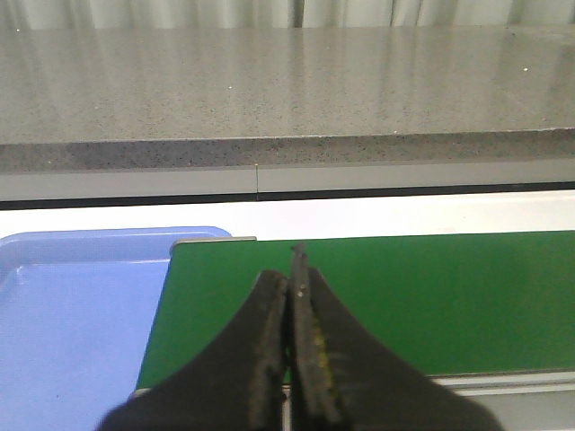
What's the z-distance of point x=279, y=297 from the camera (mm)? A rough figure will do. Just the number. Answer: 100
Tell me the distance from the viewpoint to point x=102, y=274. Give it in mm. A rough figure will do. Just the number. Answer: 471
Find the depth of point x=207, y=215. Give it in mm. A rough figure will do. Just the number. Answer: 568
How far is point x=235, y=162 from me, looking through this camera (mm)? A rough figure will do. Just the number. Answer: 561
